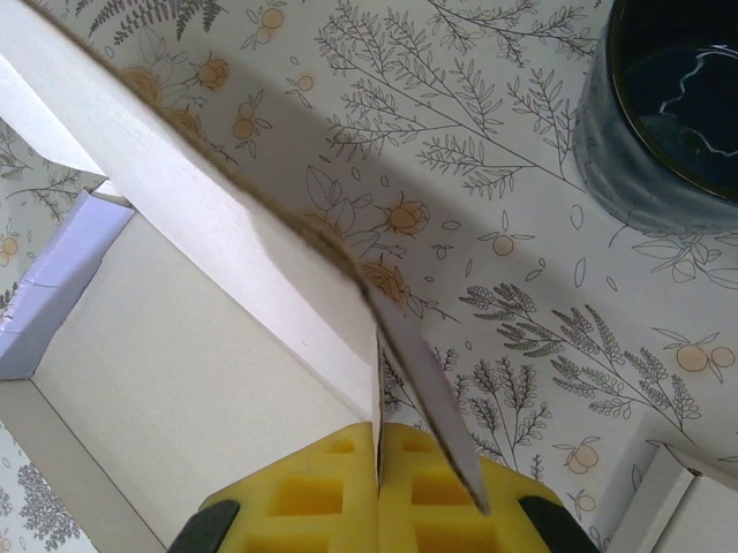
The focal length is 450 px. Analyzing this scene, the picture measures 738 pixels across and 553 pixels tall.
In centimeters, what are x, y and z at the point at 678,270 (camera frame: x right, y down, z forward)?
(12.9, -0.3, 18.7)

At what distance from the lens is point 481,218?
0.689 ft

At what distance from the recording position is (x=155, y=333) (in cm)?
24.9

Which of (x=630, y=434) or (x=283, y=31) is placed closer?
(x=630, y=434)

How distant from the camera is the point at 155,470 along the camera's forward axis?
24.6 centimetres

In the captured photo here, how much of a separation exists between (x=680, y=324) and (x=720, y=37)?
0.371 feet

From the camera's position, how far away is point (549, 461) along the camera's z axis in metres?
0.20

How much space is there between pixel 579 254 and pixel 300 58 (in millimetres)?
172

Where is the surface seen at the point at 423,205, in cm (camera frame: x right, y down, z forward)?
(2.5, -3.4, 21.7)

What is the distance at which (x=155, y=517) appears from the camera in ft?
0.80

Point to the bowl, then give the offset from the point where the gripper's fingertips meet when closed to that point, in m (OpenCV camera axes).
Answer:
[675, 104], offset (0.125, -0.107, 0.092)

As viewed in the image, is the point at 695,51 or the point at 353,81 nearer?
the point at 695,51

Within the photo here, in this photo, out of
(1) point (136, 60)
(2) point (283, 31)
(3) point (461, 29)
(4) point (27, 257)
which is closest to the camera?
(3) point (461, 29)

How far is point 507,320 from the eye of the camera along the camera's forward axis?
0.675ft

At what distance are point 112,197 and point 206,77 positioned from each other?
8.5 cm

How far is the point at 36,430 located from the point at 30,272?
0.10 m

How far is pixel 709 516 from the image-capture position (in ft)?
0.51

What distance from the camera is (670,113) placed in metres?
0.19
